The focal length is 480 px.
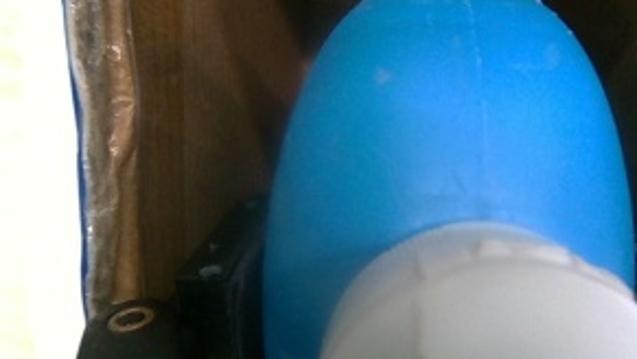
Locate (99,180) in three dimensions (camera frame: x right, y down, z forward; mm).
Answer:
(-29, 0, 68)

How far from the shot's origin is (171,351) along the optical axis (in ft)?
0.212

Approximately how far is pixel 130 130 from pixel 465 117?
46mm

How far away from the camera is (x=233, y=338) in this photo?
76 mm

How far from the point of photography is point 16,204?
272 mm

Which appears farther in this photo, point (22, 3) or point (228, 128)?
point (22, 3)

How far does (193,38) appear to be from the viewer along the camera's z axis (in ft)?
0.280

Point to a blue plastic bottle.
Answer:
[447, 114]

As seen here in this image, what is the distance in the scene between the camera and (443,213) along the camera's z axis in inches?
2.58

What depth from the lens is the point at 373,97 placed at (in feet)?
0.232

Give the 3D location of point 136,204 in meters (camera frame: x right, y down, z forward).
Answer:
(-0.025, 0.004, 0.071)

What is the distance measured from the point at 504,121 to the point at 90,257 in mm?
62

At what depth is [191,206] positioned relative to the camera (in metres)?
0.089

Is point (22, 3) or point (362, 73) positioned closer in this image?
point (362, 73)

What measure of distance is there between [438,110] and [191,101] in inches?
1.71

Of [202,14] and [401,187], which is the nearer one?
[401,187]

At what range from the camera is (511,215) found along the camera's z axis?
0.065 m

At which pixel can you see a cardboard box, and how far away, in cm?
[182, 95], 8.3 cm

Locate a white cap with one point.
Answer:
(502, 357)
